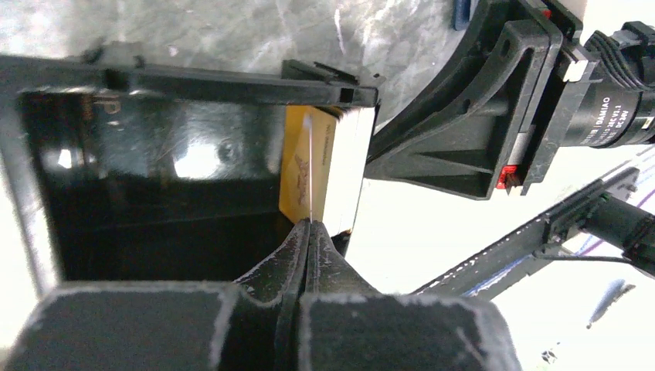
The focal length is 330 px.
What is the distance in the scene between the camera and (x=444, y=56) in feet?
0.864

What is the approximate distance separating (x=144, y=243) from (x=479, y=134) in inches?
8.21

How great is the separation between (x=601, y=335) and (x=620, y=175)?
0.624 metres

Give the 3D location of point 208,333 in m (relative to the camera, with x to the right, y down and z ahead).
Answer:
(-0.011, 0.014, 0.031)

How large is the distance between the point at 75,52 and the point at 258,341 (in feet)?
0.605

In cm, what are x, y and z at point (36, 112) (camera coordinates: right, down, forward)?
(-10.4, -2.7, 11.8)

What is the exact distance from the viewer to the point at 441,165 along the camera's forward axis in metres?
0.207

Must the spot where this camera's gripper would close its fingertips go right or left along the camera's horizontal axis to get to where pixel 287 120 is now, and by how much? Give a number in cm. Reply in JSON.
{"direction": "left", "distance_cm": 2.0}

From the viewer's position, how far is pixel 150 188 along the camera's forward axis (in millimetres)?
207

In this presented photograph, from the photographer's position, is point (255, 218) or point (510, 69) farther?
point (255, 218)

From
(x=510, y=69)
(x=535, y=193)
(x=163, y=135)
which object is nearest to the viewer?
(x=510, y=69)

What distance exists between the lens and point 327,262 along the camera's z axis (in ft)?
0.309

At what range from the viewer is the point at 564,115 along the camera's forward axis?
0.514 feet

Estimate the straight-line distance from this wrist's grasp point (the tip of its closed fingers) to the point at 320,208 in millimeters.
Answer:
58

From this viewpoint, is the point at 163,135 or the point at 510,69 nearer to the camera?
the point at 510,69

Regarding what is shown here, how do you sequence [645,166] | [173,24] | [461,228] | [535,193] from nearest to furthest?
[173,24] → [461,228] → [535,193] → [645,166]

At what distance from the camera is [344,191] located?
205mm

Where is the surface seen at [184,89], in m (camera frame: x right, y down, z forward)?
(-0.051, -0.035, 0.119)

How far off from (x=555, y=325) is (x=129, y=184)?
86.5 centimetres

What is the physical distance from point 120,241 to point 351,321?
0.698 ft

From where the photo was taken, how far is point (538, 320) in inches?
25.88

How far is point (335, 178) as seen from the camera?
19.7 cm

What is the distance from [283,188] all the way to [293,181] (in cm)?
1.8

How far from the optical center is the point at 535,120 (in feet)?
0.551

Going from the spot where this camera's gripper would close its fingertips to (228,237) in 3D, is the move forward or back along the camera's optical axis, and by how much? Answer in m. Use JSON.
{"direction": "forward", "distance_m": 0.073}

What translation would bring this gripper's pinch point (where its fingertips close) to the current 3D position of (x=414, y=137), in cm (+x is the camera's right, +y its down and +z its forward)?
(5.7, -4.6, 4.3)

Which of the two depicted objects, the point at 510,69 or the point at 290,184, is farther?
the point at 290,184
